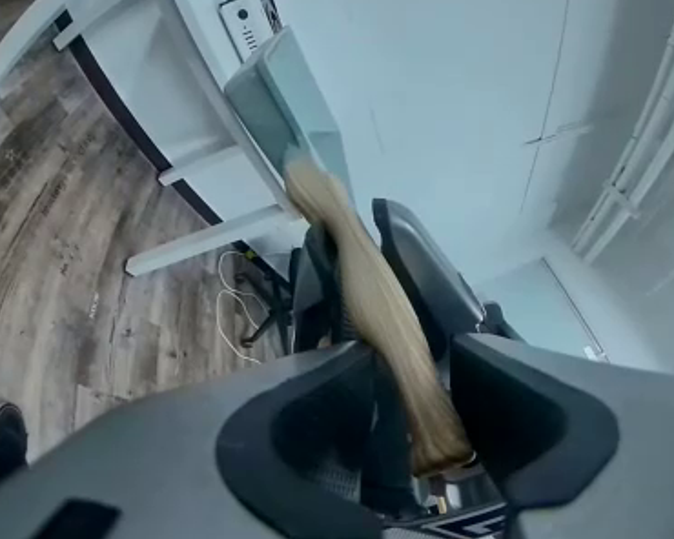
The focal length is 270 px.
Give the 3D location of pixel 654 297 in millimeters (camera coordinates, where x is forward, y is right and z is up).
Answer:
(1548, 2855, -471)

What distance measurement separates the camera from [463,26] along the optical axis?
797 millimetres

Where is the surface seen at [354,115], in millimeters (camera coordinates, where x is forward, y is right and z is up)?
(1158, 56, 712)

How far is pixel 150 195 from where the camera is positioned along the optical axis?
1.229 meters

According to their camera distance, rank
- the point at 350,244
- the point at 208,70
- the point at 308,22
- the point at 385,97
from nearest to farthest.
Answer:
the point at 350,244
the point at 208,70
the point at 308,22
the point at 385,97

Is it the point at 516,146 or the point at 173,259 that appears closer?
the point at 173,259

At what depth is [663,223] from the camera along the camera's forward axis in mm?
1294

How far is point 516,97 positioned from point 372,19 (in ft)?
3.068

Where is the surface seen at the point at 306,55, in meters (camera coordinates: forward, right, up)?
(0.907, -0.164, 0.833)

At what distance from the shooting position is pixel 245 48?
0.501m

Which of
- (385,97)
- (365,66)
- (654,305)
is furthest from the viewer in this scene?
(654,305)

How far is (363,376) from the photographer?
10.7cm

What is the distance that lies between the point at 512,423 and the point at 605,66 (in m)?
2.180

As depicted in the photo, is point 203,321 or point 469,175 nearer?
point 203,321

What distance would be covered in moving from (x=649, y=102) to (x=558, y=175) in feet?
3.202

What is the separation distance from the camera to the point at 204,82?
19.00 inches

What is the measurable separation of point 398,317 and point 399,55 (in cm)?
124.8

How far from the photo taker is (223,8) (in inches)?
16.58

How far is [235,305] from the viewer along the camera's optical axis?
1.693m

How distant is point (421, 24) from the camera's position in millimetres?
804

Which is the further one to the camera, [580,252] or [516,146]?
[580,252]

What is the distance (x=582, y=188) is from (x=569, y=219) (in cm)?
46.4

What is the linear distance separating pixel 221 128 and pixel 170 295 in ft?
2.556
